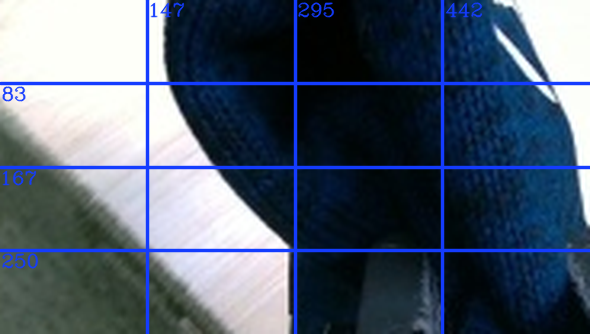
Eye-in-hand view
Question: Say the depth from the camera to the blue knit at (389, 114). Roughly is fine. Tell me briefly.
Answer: 9 cm from the camera.

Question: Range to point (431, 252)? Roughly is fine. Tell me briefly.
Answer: 10 cm.

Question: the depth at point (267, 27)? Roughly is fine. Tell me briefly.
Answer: 10 cm.

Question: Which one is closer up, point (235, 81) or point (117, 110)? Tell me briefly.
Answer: Should be point (235, 81).

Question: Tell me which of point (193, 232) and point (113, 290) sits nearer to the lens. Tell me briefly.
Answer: Point (113, 290) is nearer.

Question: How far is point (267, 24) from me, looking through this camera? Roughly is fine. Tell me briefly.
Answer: It's roughly 10 cm from the lens.

